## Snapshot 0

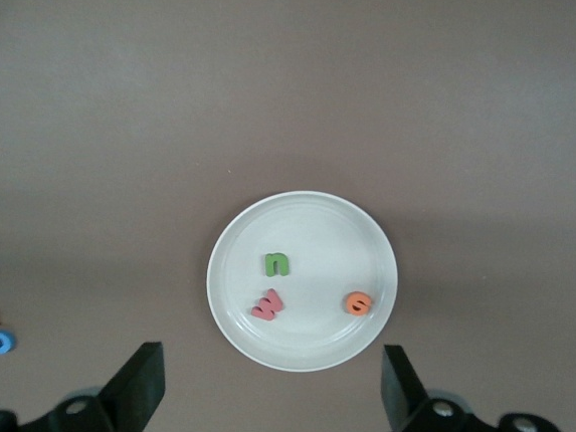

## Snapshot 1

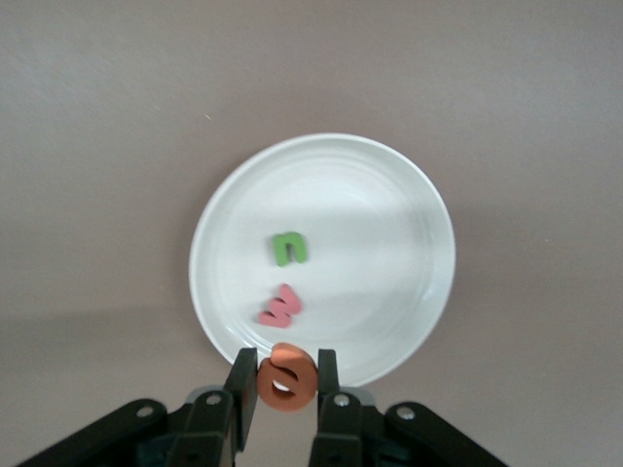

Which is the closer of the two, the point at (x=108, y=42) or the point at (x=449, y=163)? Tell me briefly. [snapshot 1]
That would be the point at (x=108, y=42).

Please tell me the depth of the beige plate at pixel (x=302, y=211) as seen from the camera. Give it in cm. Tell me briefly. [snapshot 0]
Maybe 40.6 cm.

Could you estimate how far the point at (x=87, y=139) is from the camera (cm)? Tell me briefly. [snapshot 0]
That's 40.2 cm.

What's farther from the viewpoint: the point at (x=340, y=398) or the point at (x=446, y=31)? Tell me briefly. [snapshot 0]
The point at (x=340, y=398), it's more distant.

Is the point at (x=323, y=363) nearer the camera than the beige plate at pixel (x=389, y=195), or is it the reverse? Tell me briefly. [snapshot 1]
The point at (x=323, y=363), I think.

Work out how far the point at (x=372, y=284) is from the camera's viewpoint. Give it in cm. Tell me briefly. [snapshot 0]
It's roughly 42.2 cm from the lens.

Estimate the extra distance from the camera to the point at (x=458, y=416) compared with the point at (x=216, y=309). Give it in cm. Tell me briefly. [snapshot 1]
It's 8.1 cm deeper.

